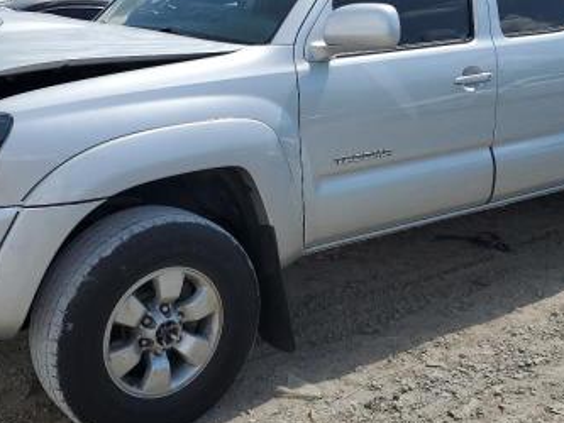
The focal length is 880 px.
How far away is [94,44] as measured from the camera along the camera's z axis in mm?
3184

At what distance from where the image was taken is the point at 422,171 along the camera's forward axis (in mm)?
3846

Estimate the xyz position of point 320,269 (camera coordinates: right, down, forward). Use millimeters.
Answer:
(217, 323, 4932)

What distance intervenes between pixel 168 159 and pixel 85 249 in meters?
0.41

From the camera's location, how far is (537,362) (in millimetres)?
3887

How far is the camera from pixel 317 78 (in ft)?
11.3

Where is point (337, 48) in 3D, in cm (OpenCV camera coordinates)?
(22, -64, 340)

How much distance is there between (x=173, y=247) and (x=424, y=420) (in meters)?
1.20

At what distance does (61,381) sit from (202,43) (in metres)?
1.39

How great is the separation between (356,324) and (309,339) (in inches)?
11.1

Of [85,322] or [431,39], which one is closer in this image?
[85,322]

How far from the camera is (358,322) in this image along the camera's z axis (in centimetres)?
428

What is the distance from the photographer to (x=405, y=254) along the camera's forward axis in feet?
16.9

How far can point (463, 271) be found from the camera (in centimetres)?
490

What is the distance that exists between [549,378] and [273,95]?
168cm

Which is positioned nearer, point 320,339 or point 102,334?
point 102,334

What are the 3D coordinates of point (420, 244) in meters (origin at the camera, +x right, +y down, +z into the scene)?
(0.84, 0.20, 5.32)

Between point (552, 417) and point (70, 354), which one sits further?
point (552, 417)

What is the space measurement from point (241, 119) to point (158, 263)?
0.61 m

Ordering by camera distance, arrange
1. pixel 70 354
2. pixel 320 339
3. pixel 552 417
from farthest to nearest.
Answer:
pixel 320 339, pixel 552 417, pixel 70 354

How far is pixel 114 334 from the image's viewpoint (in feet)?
10.2

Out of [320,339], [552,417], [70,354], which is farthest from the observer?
[320,339]

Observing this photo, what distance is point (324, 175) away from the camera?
353cm
